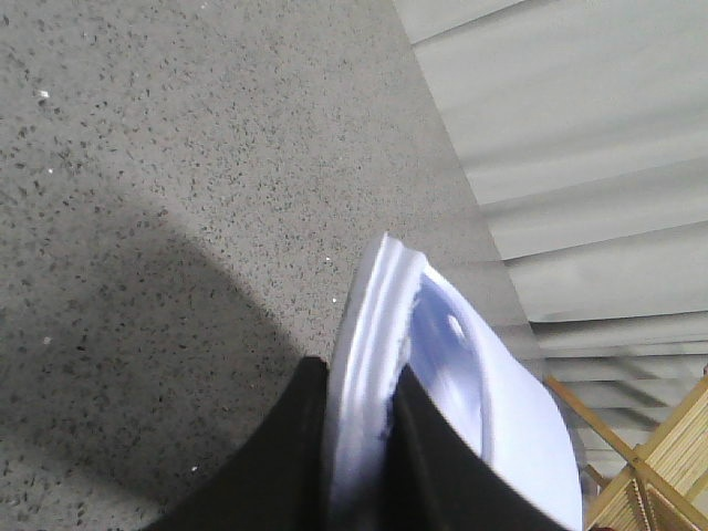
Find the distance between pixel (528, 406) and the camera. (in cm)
Depth: 15.6 cm.
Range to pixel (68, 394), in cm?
Roughly 18.7 cm.
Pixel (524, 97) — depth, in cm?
Estimated at 61.8 cm.
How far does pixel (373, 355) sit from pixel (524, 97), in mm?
I get 584 mm.
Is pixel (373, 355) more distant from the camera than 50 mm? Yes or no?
Yes
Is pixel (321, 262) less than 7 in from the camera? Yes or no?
No
